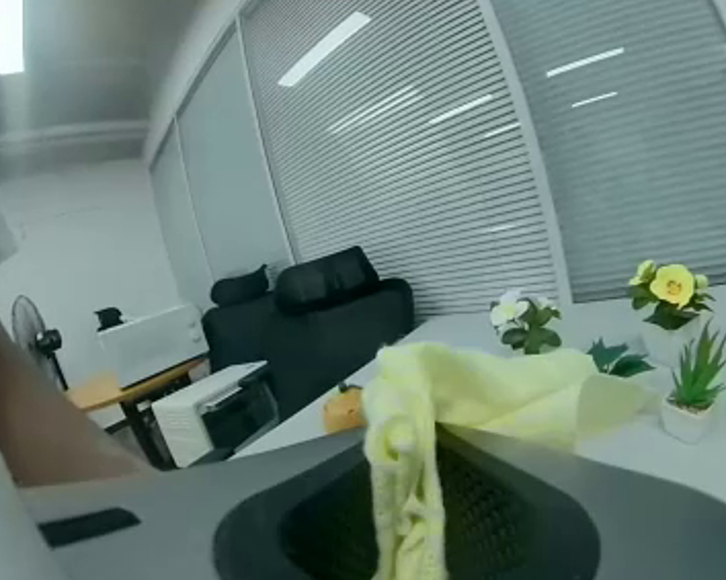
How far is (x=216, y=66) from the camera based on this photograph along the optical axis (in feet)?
4.95

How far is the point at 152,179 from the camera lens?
273.1cm

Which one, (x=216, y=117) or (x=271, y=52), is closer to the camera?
(x=271, y=52)

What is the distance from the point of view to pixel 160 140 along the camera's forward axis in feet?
7.58

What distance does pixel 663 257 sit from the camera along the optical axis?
51.7 centimetres

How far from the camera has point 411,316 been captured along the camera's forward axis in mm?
952

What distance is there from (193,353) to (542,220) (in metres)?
1.53

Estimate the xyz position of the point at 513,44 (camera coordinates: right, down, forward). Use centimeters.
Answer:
(36.5, -63.0, 58.8)

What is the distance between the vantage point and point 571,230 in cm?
65.5

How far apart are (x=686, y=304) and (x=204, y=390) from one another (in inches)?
49.71

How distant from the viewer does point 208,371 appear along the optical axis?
1.53 m

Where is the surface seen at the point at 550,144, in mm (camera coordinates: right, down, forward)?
(454, -359, 622)

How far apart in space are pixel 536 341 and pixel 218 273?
6.871 ft

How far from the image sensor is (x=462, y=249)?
2.838 ft

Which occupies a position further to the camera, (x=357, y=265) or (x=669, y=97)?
(x=357, y=265)

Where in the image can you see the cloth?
[419, 484]

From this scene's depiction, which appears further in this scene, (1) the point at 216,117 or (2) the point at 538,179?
(1) the point at 216,117

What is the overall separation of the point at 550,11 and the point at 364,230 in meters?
0.88
